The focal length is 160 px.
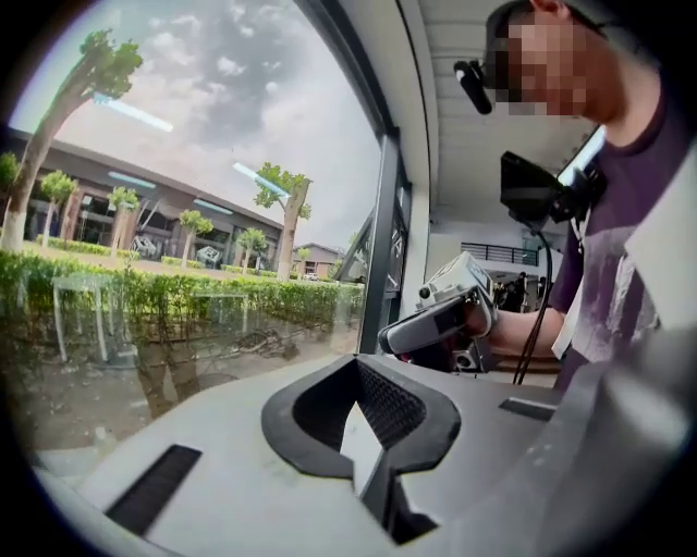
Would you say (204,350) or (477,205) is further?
(477,205)

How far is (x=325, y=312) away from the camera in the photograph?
79.5cm

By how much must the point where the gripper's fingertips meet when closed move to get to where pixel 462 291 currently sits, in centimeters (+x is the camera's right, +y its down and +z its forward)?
(12.7, -3.7, 6.6)

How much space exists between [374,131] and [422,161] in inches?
27.12

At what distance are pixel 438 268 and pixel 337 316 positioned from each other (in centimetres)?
137.5

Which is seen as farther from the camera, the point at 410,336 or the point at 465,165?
the point at 465,165

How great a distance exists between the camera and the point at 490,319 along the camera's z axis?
0.497 feet

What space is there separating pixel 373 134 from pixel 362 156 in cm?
35.4

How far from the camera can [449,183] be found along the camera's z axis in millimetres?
1968

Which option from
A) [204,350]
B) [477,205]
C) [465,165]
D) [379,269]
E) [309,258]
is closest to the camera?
[204,350]

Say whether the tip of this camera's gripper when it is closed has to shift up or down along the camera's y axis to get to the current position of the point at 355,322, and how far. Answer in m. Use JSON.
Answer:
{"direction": "down", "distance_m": 0.249}

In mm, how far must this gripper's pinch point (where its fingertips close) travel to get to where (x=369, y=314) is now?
1009

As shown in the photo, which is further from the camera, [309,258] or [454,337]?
[309,258]

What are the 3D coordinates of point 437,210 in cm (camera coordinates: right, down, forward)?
(163.8, -126.8, 278.5)

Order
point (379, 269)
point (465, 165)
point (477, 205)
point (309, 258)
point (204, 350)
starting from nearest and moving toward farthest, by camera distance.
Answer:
point (204, 350)
point (309, 258)
point (379, 269)
point (465, 165)
point (477, 205)

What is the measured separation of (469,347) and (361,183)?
3.455 ft

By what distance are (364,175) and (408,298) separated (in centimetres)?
134.9

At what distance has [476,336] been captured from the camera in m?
0.158

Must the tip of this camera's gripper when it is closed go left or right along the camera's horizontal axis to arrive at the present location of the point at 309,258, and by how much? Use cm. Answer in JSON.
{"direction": "left", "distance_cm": 18.1}

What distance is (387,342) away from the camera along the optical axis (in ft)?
0.461

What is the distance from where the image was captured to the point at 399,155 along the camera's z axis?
1114 millimetres

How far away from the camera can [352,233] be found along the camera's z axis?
0.938 meters

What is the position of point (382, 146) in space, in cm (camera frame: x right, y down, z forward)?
(26.0, -106.9, 111.8)

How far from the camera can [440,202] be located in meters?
2.503

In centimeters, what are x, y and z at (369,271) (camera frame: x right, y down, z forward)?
(12.8, -3.9, 110.4)

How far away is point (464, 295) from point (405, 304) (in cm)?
173.5

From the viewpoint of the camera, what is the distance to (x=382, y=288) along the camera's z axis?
3.524 ft
